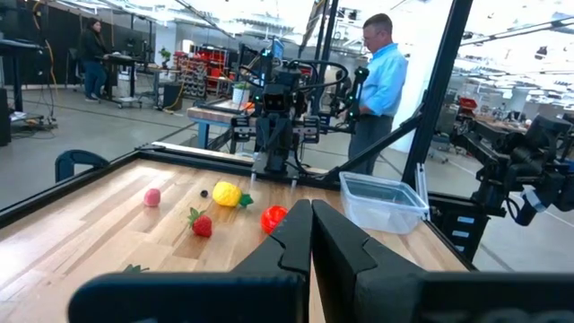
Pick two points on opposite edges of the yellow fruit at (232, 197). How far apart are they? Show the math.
Actual size ≈ 7.3 cm
Edges: (213, 188), (246, 205)
Apparent size = √((246 - 213)² + (205 - 188)²) = 37 px
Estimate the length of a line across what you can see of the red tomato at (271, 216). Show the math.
Actual size ≈ 4.8 cm
Edges: (262, 228), (280, 206)
Apparent size = √((280 - 262)² + (228 - 206)²) = 28 px
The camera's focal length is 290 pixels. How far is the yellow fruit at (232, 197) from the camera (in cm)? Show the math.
Distance = focal length · actual size / apparent size = 290 · 7.3 / 37 = 57.2 cm
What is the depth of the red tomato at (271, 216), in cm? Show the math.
Distance = focal length · actual size / apparent size = 290 · 4.8 / 28 = 49.7 cm
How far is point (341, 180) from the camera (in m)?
0.704
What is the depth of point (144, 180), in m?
0.639
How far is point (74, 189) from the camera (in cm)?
53.5
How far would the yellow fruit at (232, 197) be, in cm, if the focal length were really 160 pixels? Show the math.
Distance = focal length · actual size / apparent size = 160 · 7.3 / 37 = 31.6 cm
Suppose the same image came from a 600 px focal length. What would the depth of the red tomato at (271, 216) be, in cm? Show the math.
Distance = focal length · actual size / apparent size = 600 · 4.8 / 28 = 102.9 cm
